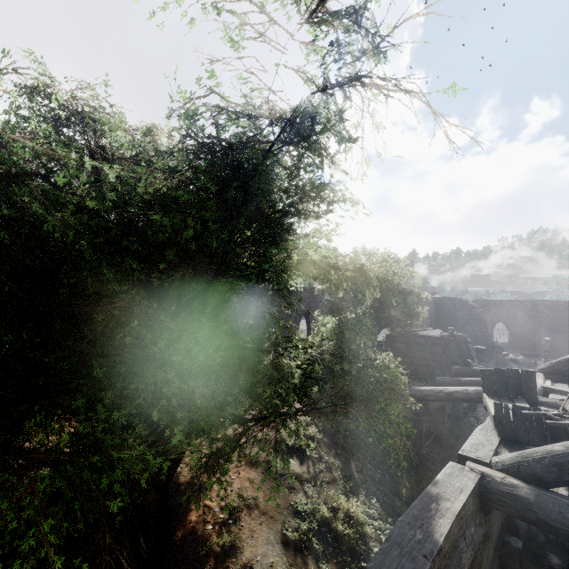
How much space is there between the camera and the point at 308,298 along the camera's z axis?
25828mm

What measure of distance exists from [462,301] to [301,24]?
3707cm

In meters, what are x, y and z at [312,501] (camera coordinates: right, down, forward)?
(0.65, 5.02, 6.57)

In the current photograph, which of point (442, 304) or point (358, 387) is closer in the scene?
point (358, 387)

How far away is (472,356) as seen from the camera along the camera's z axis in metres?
15.2

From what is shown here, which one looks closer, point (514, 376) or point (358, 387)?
point (358, 387)

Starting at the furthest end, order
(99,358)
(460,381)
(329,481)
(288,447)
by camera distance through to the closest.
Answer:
(460,381), (288,447), (329,481), (99,358)

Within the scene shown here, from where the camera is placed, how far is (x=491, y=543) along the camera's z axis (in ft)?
17.6

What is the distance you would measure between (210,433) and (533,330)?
45.8m

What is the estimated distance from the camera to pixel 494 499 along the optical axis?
3578 millimetres

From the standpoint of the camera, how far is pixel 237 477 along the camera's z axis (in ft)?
22.6

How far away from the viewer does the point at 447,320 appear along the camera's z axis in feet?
110

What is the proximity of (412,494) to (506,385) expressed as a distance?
12.3 ft

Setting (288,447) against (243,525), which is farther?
(288,447)

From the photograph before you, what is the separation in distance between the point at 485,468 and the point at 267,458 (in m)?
5.36

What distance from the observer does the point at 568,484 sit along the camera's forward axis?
11.0 feet

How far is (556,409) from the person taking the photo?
6.75 m

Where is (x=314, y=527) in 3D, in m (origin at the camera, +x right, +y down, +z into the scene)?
(0.63, 5.11, 5.98)

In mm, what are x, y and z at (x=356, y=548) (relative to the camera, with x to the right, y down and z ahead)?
(1446, 5342, 5746)

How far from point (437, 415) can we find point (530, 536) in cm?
406

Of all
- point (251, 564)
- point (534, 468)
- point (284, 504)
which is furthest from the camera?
point (284, 504)

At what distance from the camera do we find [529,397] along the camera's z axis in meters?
6.42

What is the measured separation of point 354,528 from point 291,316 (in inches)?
638
